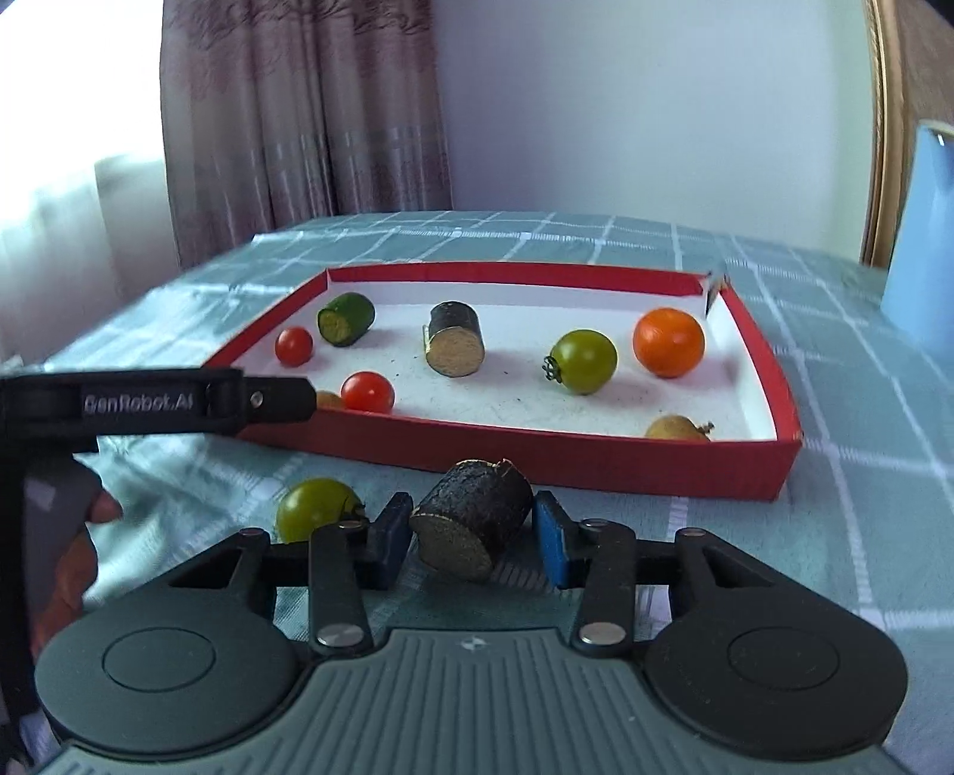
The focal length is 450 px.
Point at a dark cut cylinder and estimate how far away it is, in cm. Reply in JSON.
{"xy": [465, 523], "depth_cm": 11.8}
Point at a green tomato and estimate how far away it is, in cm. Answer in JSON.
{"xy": [581, 362], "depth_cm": 22.4}
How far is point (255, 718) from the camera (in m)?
0.037
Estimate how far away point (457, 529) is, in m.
0.118
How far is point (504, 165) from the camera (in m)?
1.195
